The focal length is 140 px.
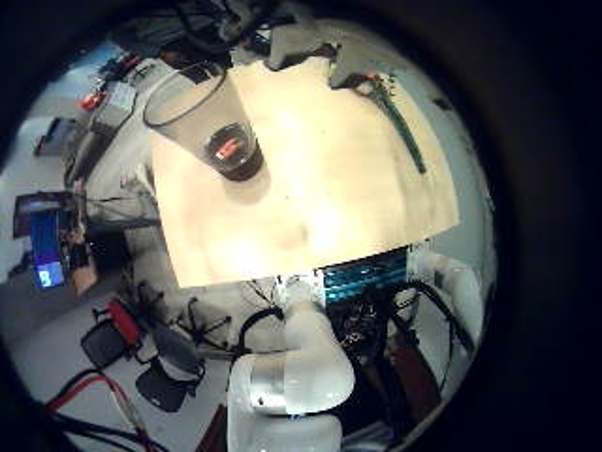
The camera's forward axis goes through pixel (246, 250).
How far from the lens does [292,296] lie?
320 mm

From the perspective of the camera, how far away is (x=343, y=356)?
128mm

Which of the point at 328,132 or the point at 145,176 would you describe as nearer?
the point at 328,132

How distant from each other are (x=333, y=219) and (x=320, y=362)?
12.02 inches

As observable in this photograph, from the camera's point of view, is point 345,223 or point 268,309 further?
point 268,309

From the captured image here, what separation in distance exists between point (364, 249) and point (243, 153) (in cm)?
36.3

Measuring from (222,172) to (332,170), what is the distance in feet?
0.867

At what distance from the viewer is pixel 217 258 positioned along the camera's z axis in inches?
15.83

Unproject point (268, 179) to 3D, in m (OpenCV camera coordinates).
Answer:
(0.056, -0.177, 0.328)

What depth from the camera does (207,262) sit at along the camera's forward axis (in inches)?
16.21

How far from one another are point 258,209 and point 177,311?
1.619m

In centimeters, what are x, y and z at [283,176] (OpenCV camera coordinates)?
(9.3, -18.5, 31.8)

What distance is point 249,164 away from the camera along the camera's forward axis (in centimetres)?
27.1

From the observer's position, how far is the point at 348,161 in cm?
26.6

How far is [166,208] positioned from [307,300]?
1.594 ft

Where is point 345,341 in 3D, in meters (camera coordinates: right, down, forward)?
(0.417, 0.383, 0.443)

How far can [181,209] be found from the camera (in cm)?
40.3

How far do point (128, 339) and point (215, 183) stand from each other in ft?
6.040

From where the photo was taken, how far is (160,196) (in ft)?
1.358

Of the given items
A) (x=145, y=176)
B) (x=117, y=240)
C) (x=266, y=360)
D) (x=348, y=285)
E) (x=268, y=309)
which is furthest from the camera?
(x=117, y=240)

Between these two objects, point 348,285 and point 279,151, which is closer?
point 279,151

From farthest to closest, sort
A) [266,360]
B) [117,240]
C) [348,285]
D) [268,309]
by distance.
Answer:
[117,240], [268,309], [348,285], [266,360]

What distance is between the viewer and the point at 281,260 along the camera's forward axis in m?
0.358
